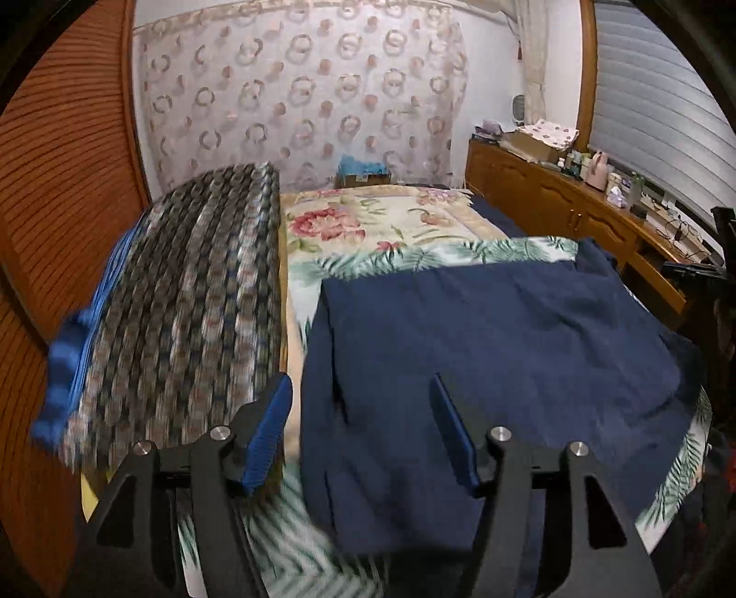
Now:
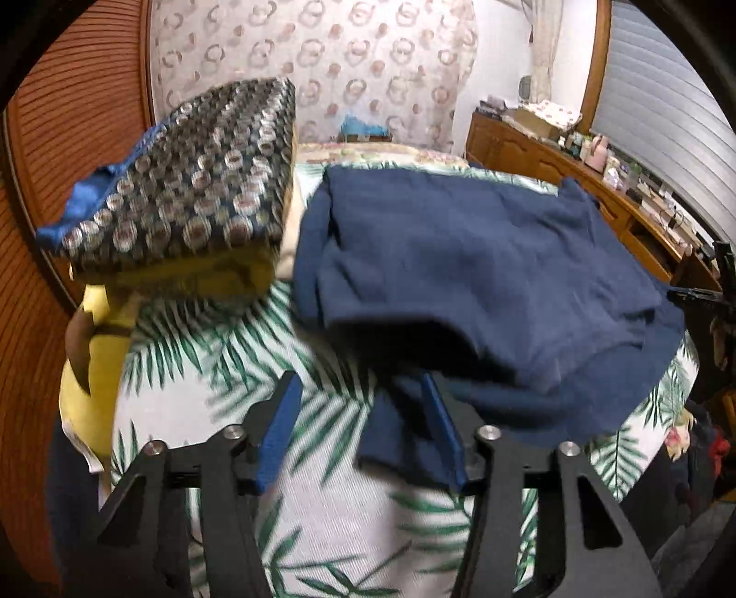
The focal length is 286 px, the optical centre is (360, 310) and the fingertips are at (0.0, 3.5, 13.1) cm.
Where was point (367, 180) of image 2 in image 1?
[371, 297]
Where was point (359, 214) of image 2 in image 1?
[366, 362]
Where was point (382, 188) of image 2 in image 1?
[388, 308]
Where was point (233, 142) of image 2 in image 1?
[208, 294]
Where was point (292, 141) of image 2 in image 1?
[278, 263]
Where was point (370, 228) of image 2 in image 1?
[378, 383]
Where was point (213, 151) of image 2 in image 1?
[187, 308]
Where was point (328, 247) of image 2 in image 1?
[334, 423]
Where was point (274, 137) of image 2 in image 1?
[256, 279]
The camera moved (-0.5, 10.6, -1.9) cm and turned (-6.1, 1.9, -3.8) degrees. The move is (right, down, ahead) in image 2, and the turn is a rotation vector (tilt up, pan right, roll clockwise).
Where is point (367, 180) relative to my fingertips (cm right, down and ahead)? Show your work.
In image 1: (371, 297)
Lens distortion: too large to triangulate
Depth by eye ~ 26.7 cm
Right of the camera ~ 0.7 cm
Down from the camera ~ -13.1 cm
From the fingertips = (right, down, depth) - fingertips = (0.7, -13.1, 26.7) - (0.0, 3.5, 13.1) = (0.7, -16.6, 13.6) cm
Would the fingertips close on that exact spot? no
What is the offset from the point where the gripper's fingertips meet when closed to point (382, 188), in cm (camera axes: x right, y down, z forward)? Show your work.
In image 1: (388, 308)
Lens distortion: too large to triangulate
Depth by eye ~ 26.1 cm
Right of the camera ~ 2.2 cm
Down from the camera ~ -11.9 cm
From the fingertips = (right, down, depth) - fingertips = (2.2, -11.9, 26.1) - (0.0, 3.5, 13.1) = (2.2, -15.4, 13.0) cm
Would the fingertips close on that exact spot? no
